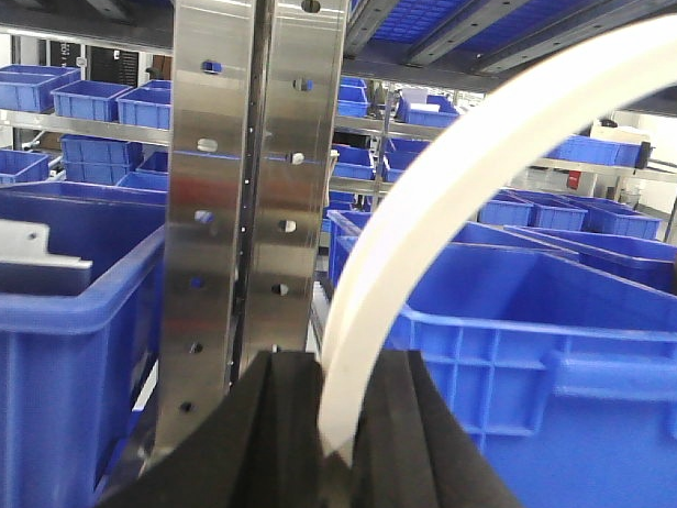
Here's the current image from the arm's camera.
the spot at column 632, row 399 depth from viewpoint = 37.2 cm
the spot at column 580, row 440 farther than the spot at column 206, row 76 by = 7.1 cm
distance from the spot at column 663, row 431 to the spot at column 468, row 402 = 14.5 cm
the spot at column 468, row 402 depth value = 36.4 cm
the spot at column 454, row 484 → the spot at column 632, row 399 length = 35.3 cm
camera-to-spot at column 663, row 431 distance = 39.1 cm
